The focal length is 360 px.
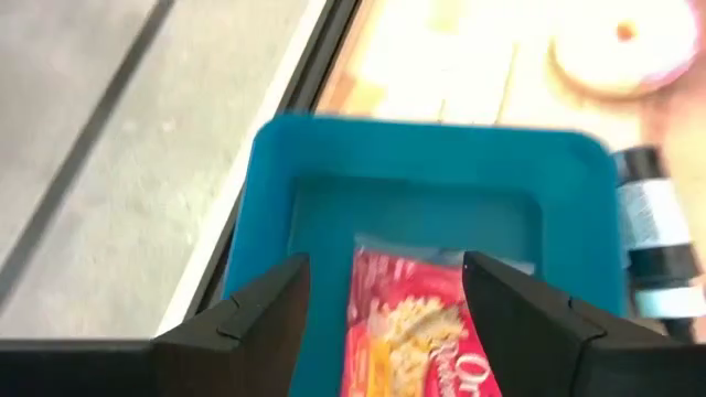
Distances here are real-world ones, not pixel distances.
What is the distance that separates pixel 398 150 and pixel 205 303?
15.5 cm

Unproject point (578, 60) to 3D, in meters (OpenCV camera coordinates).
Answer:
(0.150, -0.096, 0.239)

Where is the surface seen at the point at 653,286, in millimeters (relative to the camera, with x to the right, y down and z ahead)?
(164, 47, 194)

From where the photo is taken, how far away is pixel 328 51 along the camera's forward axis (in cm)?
27.9

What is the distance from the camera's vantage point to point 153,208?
1.165m

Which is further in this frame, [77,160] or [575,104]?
[77,160]

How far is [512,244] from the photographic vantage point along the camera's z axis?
23.0 centimetres

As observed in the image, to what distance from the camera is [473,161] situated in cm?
21.7

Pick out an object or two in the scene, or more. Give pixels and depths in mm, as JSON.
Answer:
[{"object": "packet", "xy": [425, 321], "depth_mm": 203}]

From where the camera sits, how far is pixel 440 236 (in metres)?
0.237

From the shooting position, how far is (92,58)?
4.456 ft

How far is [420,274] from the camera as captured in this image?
20.7 cm

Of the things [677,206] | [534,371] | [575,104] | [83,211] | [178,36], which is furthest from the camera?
[178,36]

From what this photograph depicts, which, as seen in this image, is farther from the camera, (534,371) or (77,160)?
(77,160)

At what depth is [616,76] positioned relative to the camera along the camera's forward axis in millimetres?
233

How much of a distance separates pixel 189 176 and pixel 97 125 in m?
0.441

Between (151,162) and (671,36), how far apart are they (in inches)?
52.56

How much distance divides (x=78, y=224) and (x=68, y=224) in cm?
3.8
